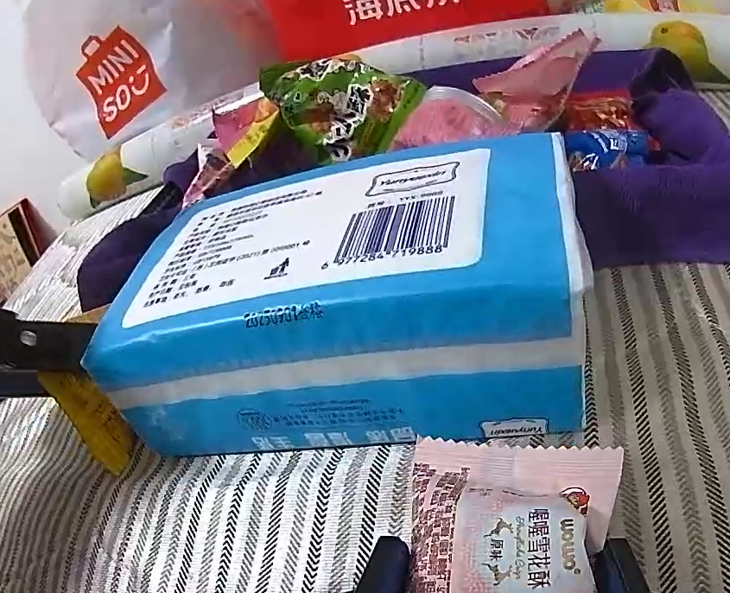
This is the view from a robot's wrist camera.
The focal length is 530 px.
<question>Are the camera and the surface at (309, 545) separated by more than 20 centimeters?</question>
<answer>no</answer>
<question>how far past the surface at (530, 283) is the surface at (199, 487), depth-wise</question>
<answer>5.8 centimeters</answer>
<question>Which is closest to the camera between the surface at (178, 14) and the surface at (257, 164)?</question>
<answer>the surface at (257, 164)</answer>
<question>Is the surface at (304, 514) less than 20 centimeters from the camera?</question>
<answer>yes</answer>
